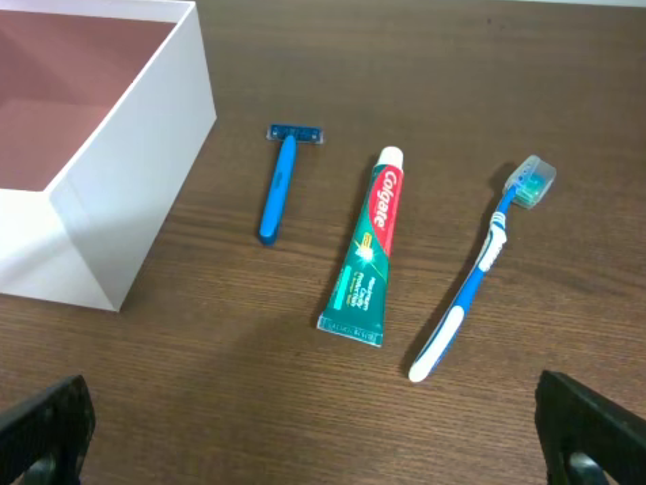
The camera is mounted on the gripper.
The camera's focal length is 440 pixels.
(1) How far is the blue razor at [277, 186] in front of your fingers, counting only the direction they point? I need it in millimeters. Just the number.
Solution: 209
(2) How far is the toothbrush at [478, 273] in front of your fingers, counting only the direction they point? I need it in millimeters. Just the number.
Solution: 149
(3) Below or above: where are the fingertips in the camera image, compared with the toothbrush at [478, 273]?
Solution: below
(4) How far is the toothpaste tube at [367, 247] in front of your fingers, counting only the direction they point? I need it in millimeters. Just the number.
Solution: 157
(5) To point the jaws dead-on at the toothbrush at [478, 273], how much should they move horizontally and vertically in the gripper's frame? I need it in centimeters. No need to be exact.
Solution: right 10 and down 5
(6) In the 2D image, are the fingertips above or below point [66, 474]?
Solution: above
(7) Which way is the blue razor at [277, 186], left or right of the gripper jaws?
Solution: left
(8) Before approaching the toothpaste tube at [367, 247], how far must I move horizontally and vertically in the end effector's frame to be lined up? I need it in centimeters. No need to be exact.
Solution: right 4 and down 4
